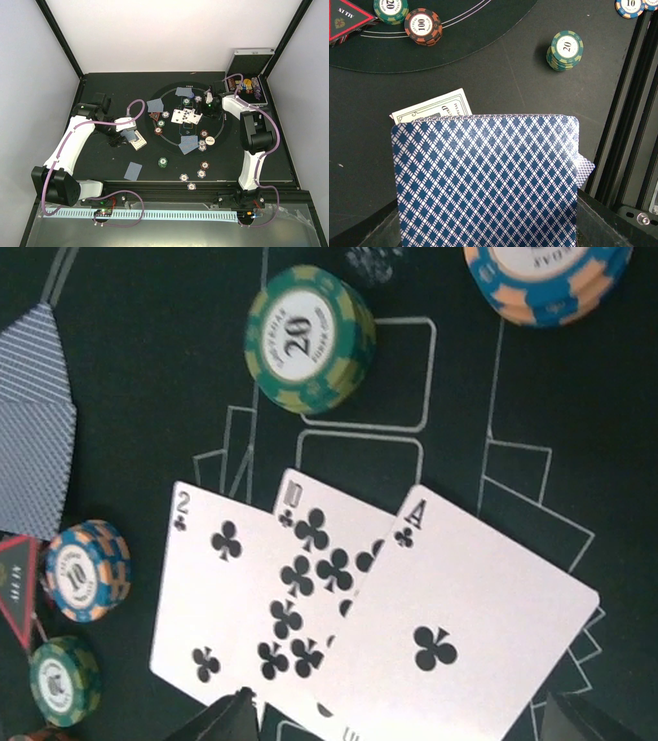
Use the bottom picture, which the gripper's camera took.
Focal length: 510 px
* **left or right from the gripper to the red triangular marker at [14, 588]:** left
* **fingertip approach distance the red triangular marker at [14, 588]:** 0.134 metres
